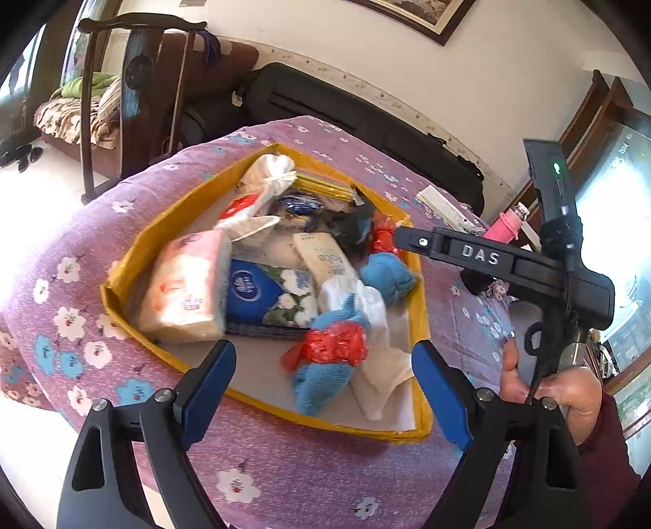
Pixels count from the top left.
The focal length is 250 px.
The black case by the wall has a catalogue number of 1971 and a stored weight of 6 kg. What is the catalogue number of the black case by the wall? The catalogue number of the black case is 1971.
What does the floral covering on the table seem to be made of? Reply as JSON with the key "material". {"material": "fabric"}
Report the depth value at the white cloth at pixel (378, 346). Give it in cm. Round it. Reply in plain English. In this image, the depth of the white cloth at pixel (378, 346) is roughly 18 cm.
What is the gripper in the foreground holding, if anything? The gripper is open and isn't holding anything.
how much deeper in the frame is the surface at (455, 129) than the pink tissue pack at pixel (183, 285)
Give it in cm. Round it. Reply in plain English. The surface at (455, 129) is farther from the camera than the pink tissue pack at pixel (183, 285) by 131 cm.
What's nearer the camera in this picture, the surface at (466, 390) or the blue tissue pack at pixel (252, 289)? Reply in plain English. Between the blue tissue pack at pixel (252, 289) and the surface at (466, 390), the nearer to the camera turns out to be the surface at (466, 390).
I'd like to know the distance between the surface at (351, 264) and the white cloth at pixel (378, 346). Give it in cm. Round it. Reply in plain English. The vector from the surface at (351, 264) to the white cloth at pixel (378, 346) has a length of 10 cm.
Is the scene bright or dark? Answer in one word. Bright
